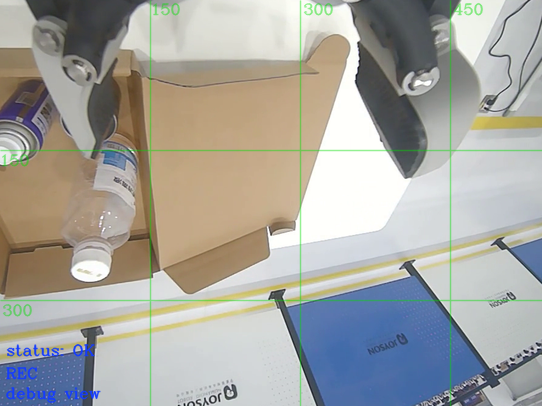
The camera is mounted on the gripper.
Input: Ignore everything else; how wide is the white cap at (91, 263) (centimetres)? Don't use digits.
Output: three centimetres
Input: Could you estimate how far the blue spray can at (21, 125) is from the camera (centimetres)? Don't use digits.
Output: twenty-four centimetres
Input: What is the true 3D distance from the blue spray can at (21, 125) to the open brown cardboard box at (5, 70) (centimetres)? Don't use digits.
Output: five centimetres
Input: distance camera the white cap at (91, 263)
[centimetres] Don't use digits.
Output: twenty-three centimetres
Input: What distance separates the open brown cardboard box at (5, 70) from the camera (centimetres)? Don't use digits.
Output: twenty-three centimetres
